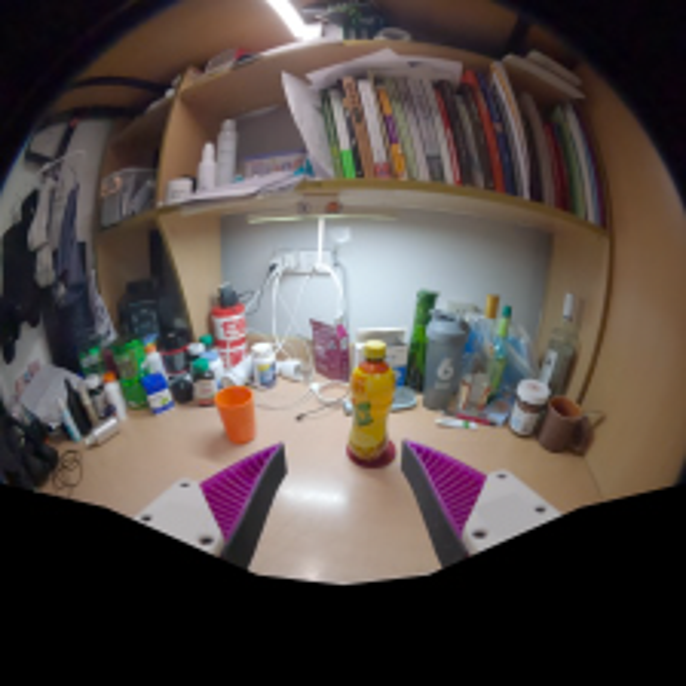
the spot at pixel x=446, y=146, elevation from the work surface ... 22 inches.
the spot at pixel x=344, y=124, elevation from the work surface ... 23 inches.
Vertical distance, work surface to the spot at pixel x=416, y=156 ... 21 inches.
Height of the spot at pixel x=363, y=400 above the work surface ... 5 inches.
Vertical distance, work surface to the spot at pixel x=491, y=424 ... 0 inches.
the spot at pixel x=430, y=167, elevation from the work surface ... 20 inches.
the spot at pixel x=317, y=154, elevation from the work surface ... 21 inches.
